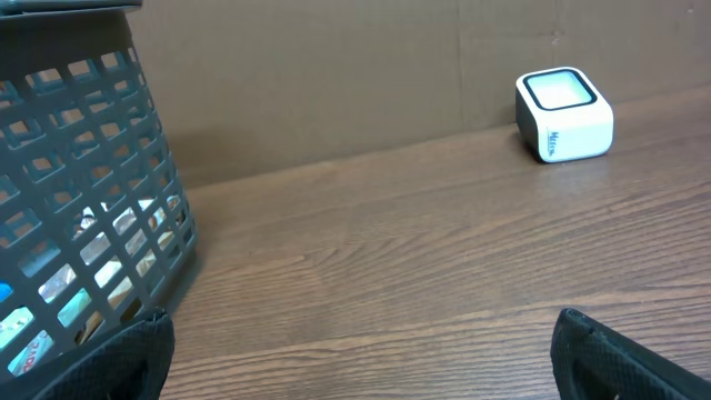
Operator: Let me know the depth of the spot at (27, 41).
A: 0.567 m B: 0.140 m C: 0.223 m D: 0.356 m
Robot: C
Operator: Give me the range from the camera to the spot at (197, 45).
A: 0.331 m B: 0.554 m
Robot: B
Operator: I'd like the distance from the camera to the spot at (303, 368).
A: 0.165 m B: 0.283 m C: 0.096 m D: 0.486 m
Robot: B
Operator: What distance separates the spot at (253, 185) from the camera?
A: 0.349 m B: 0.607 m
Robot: B
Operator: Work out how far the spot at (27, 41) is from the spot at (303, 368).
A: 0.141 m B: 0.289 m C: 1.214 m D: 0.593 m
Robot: B
